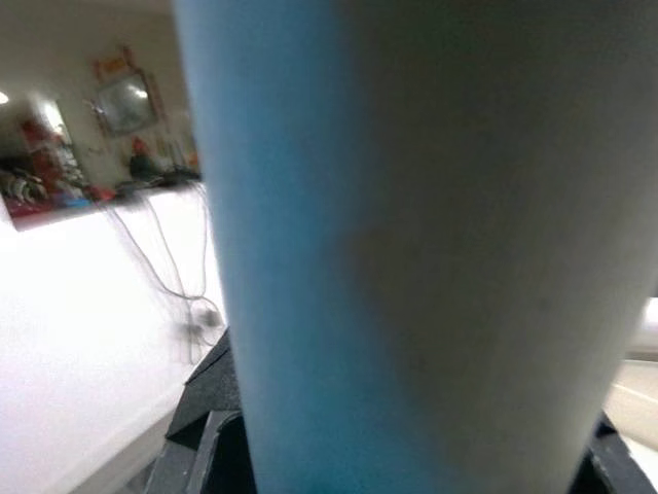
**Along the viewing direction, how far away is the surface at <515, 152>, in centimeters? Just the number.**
4.0

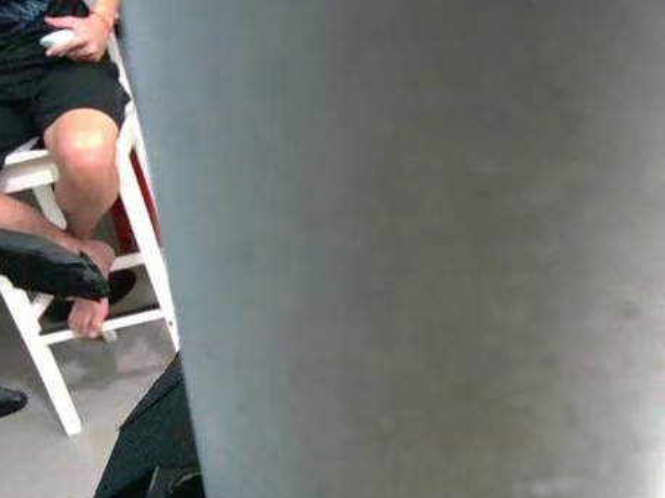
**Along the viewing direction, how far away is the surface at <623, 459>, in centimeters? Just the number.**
5.5

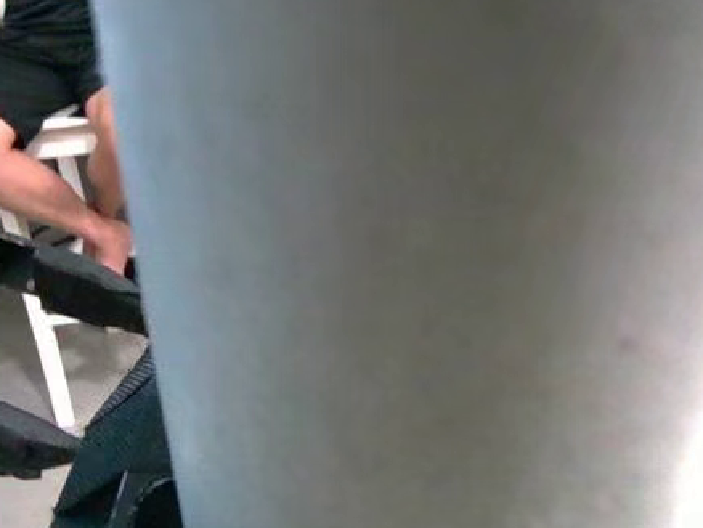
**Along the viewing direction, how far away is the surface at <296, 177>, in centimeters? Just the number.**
4.5

